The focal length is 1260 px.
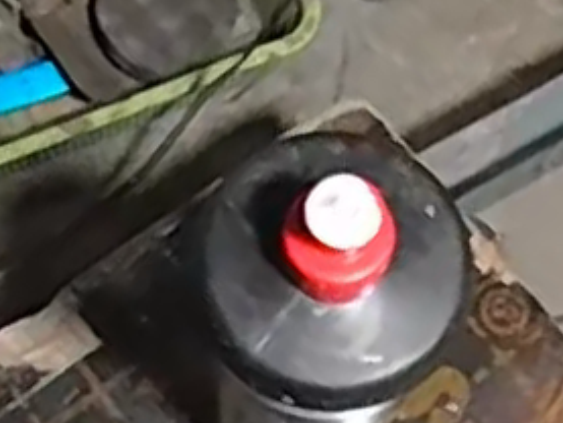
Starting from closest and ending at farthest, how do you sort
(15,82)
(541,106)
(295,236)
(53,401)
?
(295,236), (53,401), (541,106), (15,82)

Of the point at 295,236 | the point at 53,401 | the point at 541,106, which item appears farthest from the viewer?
the point at 541,106

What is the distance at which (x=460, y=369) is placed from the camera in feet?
1.93

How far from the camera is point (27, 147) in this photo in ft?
2.34

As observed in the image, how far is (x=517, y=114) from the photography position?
702 millimetres

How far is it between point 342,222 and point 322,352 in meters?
0.05

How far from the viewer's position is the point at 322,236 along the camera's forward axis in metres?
0.32

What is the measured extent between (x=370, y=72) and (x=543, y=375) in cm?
29.5

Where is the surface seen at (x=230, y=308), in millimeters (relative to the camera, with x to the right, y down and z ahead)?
(-14, 27, 355)

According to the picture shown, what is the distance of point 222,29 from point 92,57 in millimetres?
81

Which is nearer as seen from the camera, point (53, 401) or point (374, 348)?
point (374, 348)

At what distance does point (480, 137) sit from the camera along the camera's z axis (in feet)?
2.29

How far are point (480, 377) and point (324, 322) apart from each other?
0.25 m

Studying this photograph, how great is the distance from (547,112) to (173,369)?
0.850 feet

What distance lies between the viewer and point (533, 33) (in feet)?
2.75

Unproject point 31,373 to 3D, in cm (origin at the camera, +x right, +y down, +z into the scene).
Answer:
(-11.6, 7.6, 58.1)

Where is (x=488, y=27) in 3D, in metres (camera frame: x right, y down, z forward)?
(0.134, -0.120, 0.838)

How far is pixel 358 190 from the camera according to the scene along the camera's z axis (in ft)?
1.05

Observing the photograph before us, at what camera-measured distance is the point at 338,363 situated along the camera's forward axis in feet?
1.15

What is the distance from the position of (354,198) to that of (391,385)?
6.5cm

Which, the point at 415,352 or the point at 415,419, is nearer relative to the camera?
the point at 415,352

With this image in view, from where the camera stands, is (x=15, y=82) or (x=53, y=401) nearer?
(x=53, y=401)

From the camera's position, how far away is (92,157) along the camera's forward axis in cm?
79.3
